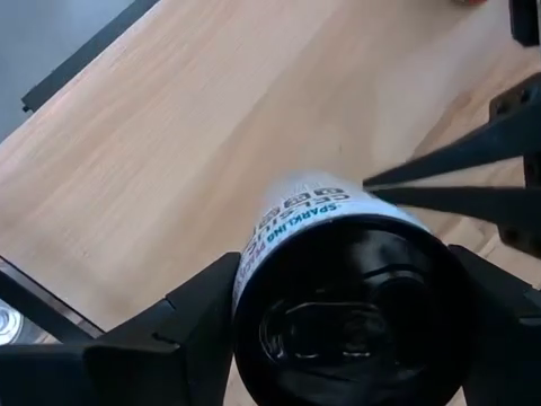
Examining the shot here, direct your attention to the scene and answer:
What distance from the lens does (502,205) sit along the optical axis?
0.14 m

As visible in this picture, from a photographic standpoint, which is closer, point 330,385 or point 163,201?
point 330,385

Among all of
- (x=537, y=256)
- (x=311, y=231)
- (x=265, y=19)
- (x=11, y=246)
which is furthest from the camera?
(x=265, y=19)

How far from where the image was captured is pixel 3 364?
0.121 feet

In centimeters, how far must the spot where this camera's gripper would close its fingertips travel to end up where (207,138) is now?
15.5

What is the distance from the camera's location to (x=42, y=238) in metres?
0.23

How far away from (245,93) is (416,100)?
0.404ft

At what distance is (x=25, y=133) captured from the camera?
22.6 centimetres

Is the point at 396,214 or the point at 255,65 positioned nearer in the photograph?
the point at 396,214

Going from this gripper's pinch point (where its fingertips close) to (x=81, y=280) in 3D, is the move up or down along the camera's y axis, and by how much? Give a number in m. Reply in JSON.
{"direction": "down", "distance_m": 0.027}

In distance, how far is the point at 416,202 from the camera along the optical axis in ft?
0.49

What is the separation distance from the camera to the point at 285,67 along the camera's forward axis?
247 millimetres

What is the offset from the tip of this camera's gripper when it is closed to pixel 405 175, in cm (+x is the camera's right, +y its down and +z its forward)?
(4.0, -3.2, 4.2)

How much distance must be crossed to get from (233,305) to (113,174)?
0.18m

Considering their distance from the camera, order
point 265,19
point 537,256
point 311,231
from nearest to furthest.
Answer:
1. point 311,231
2. point 537,256
3. point 265,19

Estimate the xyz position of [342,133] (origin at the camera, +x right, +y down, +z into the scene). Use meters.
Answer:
(0.050, -0.048, 0.251)

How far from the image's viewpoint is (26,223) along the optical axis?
22.5 cm

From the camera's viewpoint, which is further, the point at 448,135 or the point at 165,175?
the point at 448,135

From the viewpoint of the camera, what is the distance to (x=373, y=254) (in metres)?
0.07

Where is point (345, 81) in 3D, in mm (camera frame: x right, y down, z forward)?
(53, -84, 252)

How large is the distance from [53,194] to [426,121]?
0.828ft

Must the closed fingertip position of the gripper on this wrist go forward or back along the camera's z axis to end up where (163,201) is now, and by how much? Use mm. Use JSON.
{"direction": "forward", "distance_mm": 127}

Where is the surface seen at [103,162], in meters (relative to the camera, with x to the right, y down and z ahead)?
(-0.103, -0.025, 0.231)

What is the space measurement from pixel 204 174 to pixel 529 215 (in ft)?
0.58

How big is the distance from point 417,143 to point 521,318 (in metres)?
0.22

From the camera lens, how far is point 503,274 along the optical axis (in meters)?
0.08

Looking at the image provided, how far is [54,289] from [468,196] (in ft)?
0.76
